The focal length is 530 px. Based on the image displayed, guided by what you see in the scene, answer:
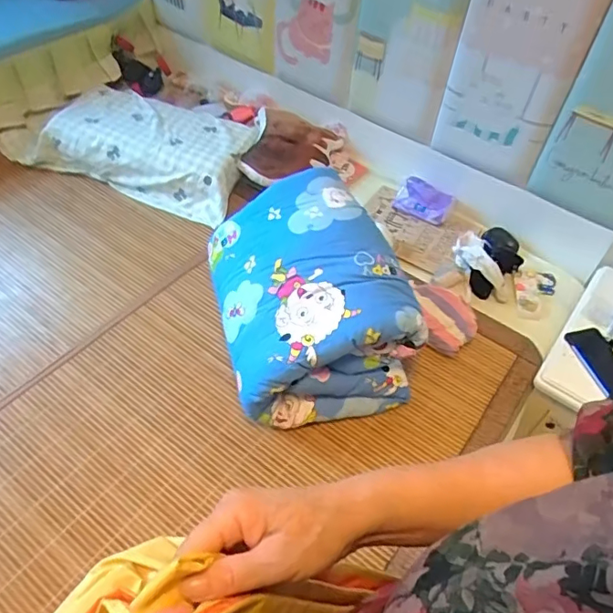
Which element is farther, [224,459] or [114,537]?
[224,459]

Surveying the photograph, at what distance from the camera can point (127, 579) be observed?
28.75 inches

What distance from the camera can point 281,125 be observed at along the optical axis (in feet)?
4.631

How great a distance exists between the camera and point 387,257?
0.923 metres

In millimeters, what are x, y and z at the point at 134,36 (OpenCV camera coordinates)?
(-537, -842, 1658)

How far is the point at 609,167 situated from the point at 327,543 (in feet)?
3.392

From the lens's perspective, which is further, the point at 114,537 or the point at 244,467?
the point at 244,467

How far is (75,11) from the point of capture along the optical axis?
5.195 feet

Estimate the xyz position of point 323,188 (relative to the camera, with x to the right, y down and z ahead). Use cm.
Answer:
(3.1, -21.5, 96.8)

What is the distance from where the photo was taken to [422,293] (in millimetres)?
1101

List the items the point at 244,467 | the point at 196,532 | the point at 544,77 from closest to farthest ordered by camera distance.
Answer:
1. the point at 196,532
2. the point at 244,467
3. the point at 544,77

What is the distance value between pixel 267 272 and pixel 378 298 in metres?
0.196

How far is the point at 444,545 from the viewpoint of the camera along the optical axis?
1.000 feet

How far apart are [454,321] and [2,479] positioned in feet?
2.836

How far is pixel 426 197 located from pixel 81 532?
102.0 centimetres

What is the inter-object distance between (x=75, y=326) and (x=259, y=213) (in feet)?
1.467

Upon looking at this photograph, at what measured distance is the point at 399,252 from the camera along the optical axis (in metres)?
1.246

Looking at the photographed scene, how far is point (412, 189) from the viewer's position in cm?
133.5

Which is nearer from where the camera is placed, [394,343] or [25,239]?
[394,343]

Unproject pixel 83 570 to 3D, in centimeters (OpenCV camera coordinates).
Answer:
(-33.1, 39.2, 78.9)

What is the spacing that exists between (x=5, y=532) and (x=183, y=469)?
27.7 cm

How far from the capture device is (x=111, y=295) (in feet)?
3.736

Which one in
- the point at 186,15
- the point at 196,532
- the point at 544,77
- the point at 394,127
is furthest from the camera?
the point at 186,15
